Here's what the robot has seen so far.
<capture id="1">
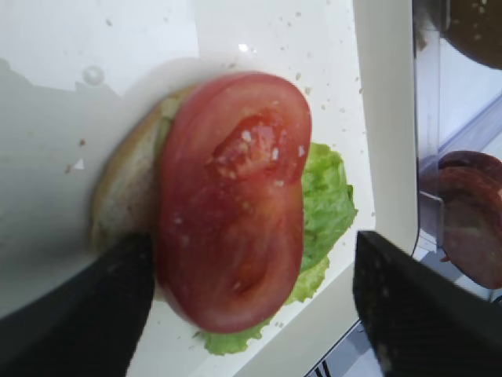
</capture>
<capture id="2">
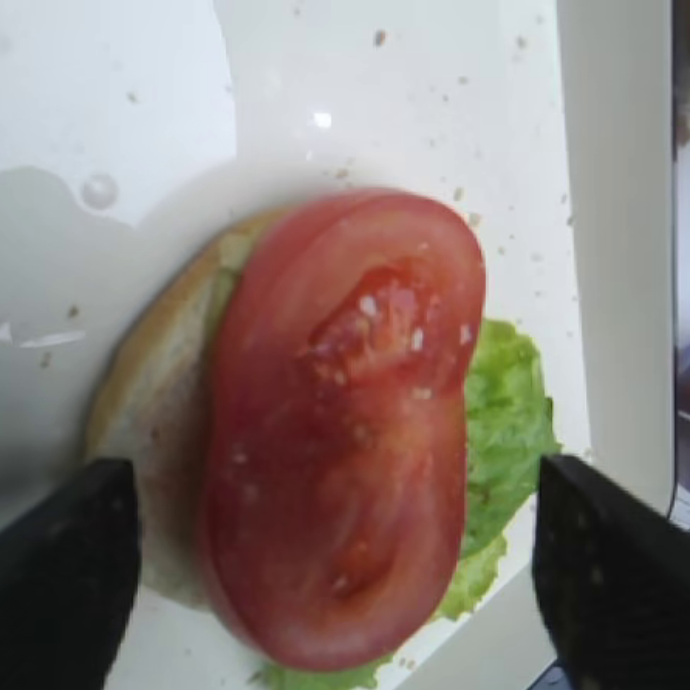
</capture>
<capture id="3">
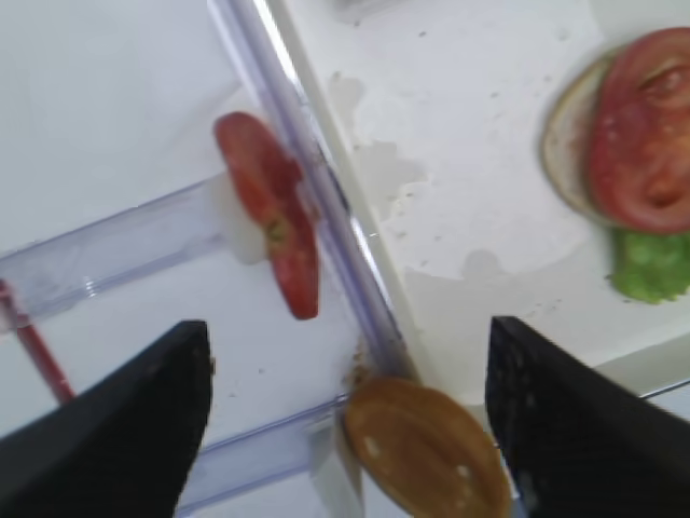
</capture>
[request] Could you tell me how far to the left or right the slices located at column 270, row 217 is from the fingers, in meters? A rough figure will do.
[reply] Left: 0.03 m
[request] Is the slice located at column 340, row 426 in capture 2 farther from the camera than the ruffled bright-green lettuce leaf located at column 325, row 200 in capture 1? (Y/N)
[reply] N
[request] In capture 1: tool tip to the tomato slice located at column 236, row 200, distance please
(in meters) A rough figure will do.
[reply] Approximately 0.02 m
